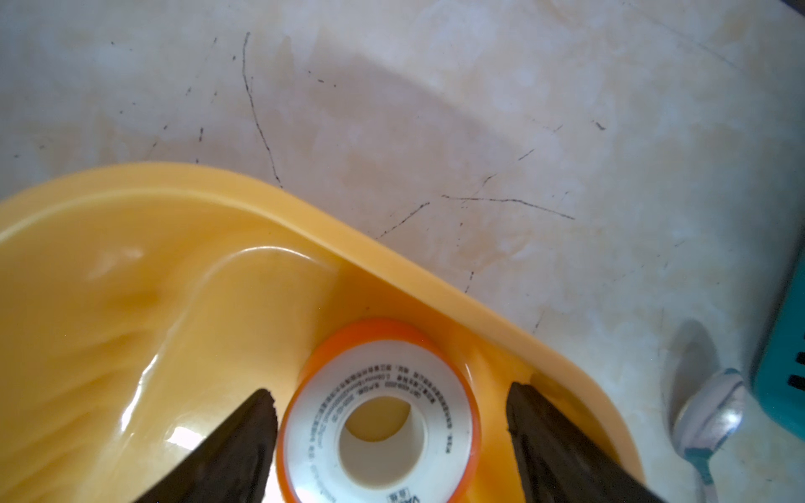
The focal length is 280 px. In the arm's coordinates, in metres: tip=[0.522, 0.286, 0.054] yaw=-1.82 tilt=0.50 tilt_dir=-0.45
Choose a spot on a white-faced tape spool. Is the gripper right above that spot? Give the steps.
White-faced tape spool: at (378, 359)
Spot straight below the gripper: (395, 403)
Gap right in the picture ≈ -0.006 m
Gap up in the picture ≈ 0.014 m
Picture right, in the arm's axes = (cos(yaw), sin(yaw)) = (cos(-1.82), sin(-1.82)) = (-0.247, -0.969)
Picture up, in the arm's axes = (-sin(yaw), cos(yaw)) = (0.969, -0.247)
Move = gap right · picture right + gap up · picture up = -0.006 · (-0.247, -0.969) + 0.014 · (0.969, -0.247) = (0.015, 0.002) m
Goal = tip + move = (0.522, 0.286) + (0.015, 0.002) = (0.537, 0.288) m
Distance to move = √(0.015² + 0.002²) = 0.015 m
Lined up (within 0.02 m)? 0.015 < 0.02, so yes
